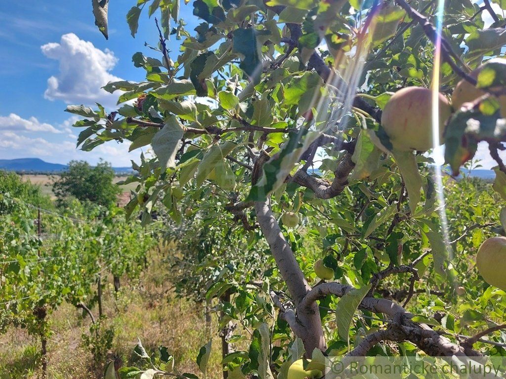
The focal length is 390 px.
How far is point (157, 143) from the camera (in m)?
0.645
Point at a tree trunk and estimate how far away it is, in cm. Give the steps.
Location: (291, 279)
Opposite edges: (261, 202), (320, 349)
Span in pixels = sqrt((320 - 261)^2 + (349 - 202)^2) = 158 px
Actual span: about 51.1 cm
Distance from the camera = focal length * actual span / span in pixels = 390 * 51.1 / 158 = 126.1 cm
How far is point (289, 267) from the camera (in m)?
1.272
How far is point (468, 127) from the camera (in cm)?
41.9
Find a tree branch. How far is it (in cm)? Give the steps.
Location: (398, 318)
Opposite edges: (316, 286), (480, 355)
Span in pixels = sqrt((480 - 316)^2 + (355 - 286)^2) = 178 px
Actual span: about 35.1 cm
Distance from the camera = focal length * actual span / span in pixels = 390 * 35.1 / 178 = 76.9 cm
